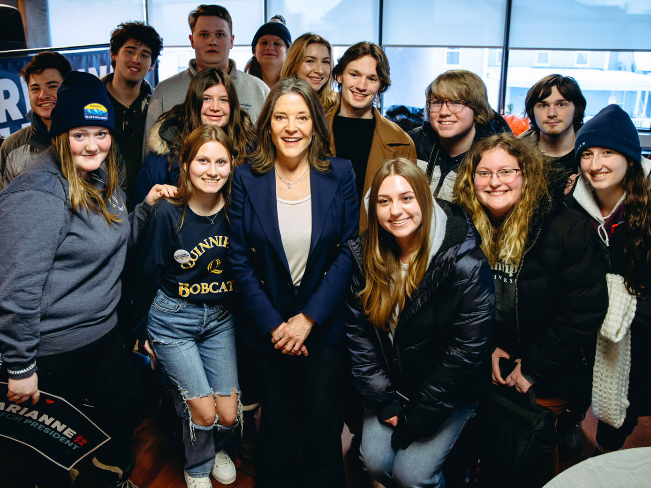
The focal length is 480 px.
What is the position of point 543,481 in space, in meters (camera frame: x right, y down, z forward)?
(0.79, 0.87, 1.81)

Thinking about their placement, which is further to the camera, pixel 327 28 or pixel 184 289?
pixel 327 28

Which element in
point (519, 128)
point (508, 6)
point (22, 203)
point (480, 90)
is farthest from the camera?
point (508, 6)

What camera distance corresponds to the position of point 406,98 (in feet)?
27.5

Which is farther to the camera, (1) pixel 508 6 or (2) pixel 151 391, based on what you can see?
(1) pixel 508 6

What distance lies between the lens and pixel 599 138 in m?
1.82

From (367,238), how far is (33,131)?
177 cm

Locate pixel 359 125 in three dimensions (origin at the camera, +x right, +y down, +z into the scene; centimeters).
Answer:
(16, -58, 235)

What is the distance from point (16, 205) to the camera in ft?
4.64

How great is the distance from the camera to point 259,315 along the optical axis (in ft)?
5.95

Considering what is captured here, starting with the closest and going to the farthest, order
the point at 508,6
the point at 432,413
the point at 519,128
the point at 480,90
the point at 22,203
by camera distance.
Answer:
the point at 22,203 < the point at 432,413 < the point at 480,90 < the point at 519,128 < the point at 508,6

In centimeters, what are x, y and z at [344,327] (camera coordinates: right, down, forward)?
(7, 33, 189)

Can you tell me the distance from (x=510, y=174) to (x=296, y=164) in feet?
2.58

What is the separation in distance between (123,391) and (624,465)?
63.8 inches

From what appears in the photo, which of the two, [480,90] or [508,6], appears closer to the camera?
[480,90]

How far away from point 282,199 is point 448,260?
661 mm

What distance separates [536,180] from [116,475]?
2.00m

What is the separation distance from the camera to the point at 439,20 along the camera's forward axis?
23.0ft

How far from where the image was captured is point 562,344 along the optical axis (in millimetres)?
1747

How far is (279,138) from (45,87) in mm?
1379

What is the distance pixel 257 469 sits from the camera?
207 centimetres

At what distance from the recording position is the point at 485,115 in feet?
7.41

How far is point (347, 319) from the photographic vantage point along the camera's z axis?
6.07 ft
